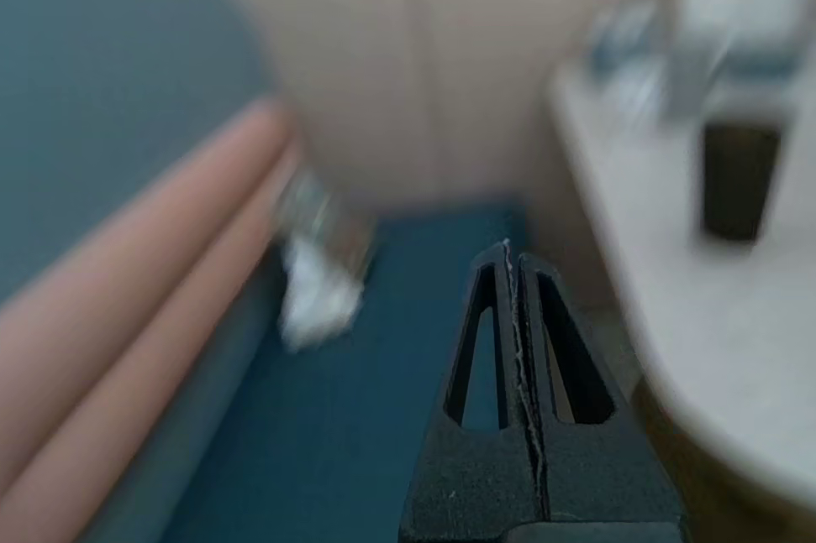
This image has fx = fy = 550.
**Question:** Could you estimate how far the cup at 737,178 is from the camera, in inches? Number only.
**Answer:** 18.8

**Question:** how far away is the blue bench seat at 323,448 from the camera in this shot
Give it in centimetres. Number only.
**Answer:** 79.4

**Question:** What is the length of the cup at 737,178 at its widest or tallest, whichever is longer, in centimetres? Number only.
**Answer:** 11.0

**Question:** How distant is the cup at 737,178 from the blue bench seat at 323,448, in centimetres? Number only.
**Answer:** 63.6

